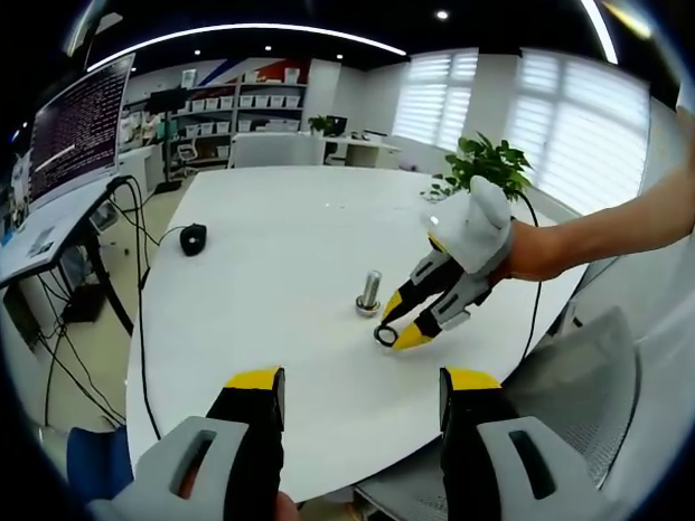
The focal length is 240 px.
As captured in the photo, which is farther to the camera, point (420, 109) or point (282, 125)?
point (282, 125)

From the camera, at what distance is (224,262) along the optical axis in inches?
15.47

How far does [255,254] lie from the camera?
1.404ft

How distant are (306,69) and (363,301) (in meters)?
4.959

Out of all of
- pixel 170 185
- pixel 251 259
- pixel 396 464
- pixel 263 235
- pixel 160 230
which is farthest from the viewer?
pixel 170 185

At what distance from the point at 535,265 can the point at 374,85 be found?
17.710 ft

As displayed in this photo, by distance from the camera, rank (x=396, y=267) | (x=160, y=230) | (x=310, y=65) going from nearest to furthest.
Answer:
(x=396, y=267) < (x=160, y=230) < (x=310, y=65)

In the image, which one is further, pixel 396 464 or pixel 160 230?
pixel 160 230

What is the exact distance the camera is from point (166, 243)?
1.347 ft

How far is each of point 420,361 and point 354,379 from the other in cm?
9.2

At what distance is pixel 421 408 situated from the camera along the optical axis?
0.721ft

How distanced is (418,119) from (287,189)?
11.354 ft

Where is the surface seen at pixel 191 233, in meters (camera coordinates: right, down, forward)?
(-0.310, -0.056, 0.397)

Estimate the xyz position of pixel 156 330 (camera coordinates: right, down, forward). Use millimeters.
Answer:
(-267, 94, 238)

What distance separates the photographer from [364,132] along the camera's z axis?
3.408 meters

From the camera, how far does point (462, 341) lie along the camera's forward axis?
312mm

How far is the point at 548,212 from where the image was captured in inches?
67.22

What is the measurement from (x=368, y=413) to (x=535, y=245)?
24.3 centimetres

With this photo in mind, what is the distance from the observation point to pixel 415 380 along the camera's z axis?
25.2 centimetres

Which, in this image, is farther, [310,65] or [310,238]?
[310,65]

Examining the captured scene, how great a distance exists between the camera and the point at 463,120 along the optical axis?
2476 millimetres

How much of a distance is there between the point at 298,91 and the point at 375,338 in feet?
15.823

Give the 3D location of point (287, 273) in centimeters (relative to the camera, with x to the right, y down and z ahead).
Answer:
(-10.3, 2.2, 39.5)
